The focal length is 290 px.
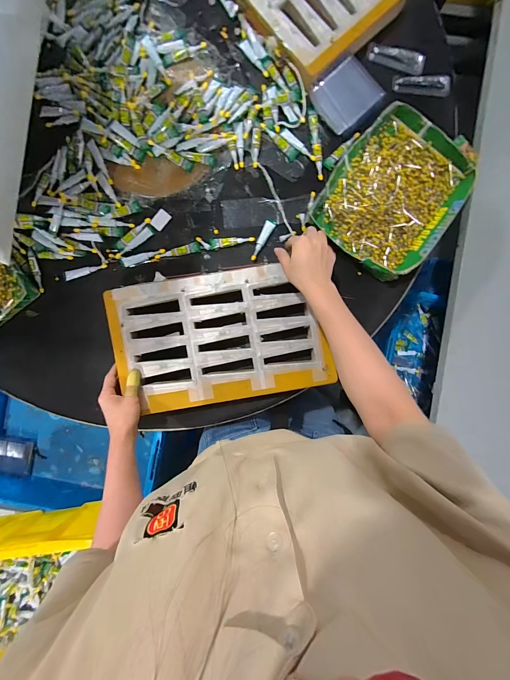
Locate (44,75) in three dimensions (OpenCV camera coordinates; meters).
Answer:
(-0.388, -0.488, 0.531)

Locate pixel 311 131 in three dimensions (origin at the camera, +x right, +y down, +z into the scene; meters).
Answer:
(0.105, -0.385, 0.533)

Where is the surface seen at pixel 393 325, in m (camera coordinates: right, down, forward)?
(0.355, -0.037, 0.735)

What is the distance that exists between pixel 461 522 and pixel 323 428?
46.0cm

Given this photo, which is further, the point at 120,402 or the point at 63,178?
the point at 63,178

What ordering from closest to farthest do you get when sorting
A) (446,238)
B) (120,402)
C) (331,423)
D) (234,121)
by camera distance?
(120,402) < (234,121) < (331,423) < (446,238)

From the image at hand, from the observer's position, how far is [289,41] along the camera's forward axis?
1.648 feet

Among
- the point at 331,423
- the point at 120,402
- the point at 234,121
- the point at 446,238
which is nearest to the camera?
the point at 120,402

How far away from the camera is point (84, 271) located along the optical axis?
54.1 centimetres

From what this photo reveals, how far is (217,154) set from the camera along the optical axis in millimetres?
538

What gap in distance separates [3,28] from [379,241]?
24.23 inches

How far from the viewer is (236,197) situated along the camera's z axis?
0.550m

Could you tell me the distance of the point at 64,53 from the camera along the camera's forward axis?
533 mm

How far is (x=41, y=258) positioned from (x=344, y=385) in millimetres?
587

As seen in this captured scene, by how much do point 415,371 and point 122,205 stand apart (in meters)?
0.871

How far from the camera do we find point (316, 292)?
1.373 ft

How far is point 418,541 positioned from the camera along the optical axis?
190 millimetres

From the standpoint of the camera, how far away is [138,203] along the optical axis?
0.543m

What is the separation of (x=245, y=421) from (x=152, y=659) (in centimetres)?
46.5

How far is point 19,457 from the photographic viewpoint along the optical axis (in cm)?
82.0

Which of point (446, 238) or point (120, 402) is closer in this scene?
point (120, 402)

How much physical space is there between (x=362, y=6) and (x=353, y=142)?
0.220 meters

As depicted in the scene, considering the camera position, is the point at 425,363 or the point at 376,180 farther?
the point at 425,363
